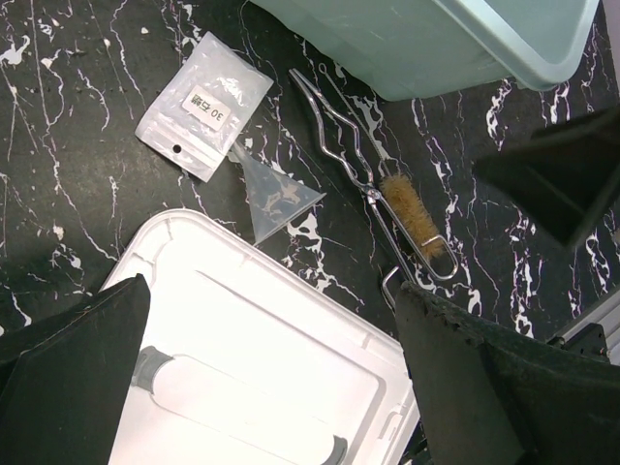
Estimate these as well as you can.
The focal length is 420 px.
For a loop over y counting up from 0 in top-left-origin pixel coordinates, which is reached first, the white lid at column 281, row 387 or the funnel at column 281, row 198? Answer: the funnel
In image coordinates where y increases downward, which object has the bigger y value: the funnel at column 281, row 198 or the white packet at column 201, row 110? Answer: the funnel
